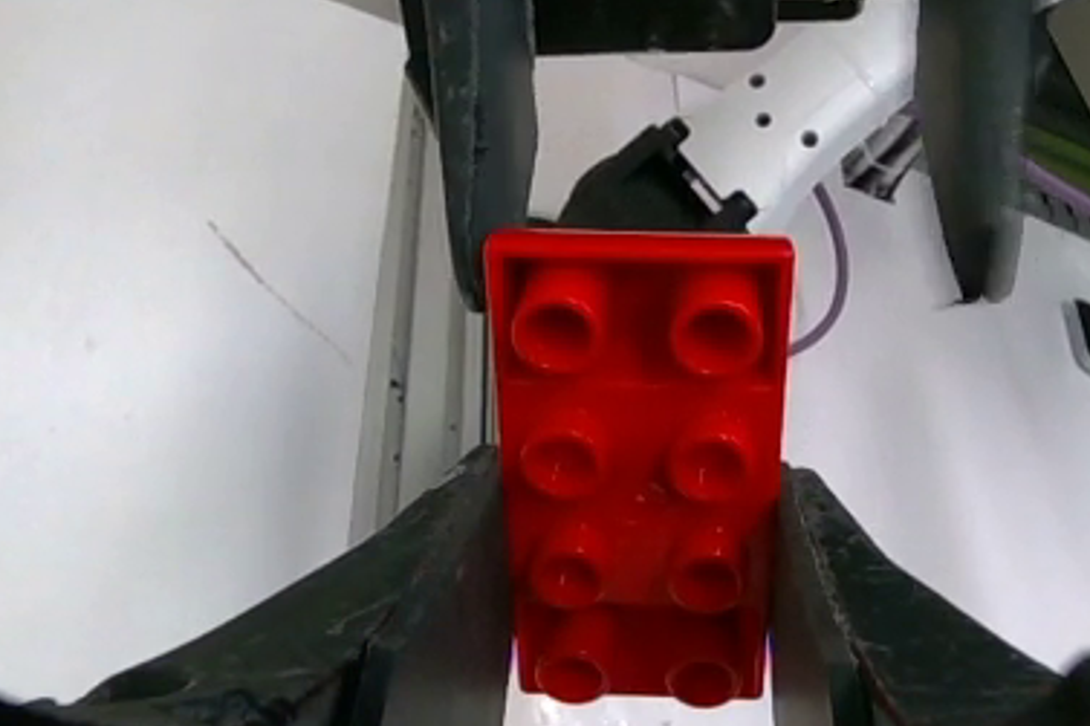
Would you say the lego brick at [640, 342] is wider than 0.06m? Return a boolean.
false
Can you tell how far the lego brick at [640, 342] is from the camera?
The depth is 0.12m.
